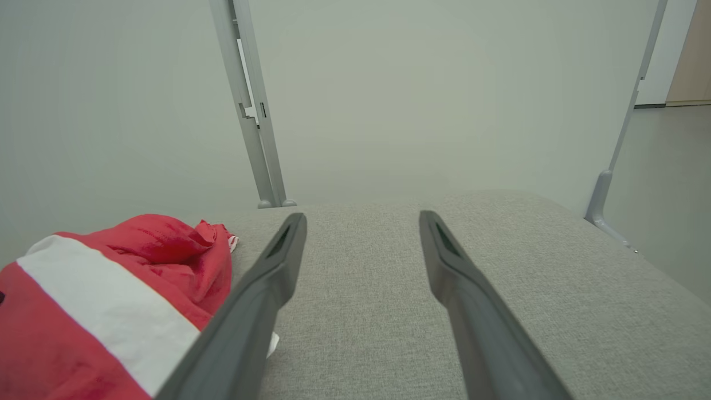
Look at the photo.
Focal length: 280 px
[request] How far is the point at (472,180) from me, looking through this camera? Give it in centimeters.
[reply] 81.9 centimeters
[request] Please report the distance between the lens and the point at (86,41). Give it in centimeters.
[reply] 59.5 centimeters
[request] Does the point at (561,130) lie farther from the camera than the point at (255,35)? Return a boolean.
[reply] true
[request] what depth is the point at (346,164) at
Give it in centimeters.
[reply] 76.4 centimeters
